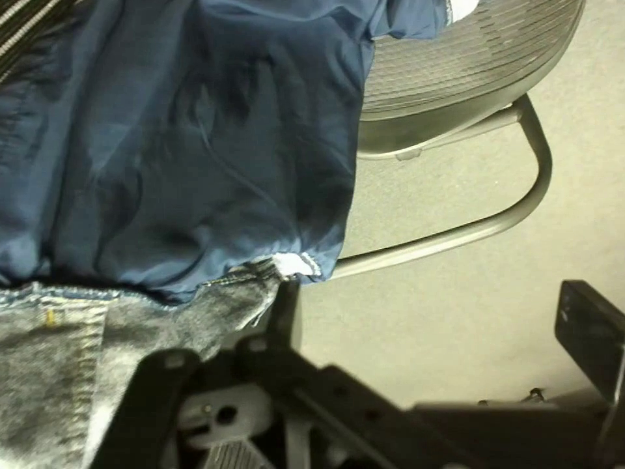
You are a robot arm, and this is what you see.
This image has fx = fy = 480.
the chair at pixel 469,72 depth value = 679 millimetres
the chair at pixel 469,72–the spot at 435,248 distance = 277 millimetres
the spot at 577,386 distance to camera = 2956 millimetres
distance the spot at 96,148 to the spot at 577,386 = 3390 millimetres
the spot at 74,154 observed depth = 268 millimetres
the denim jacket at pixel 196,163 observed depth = 280 millimetres
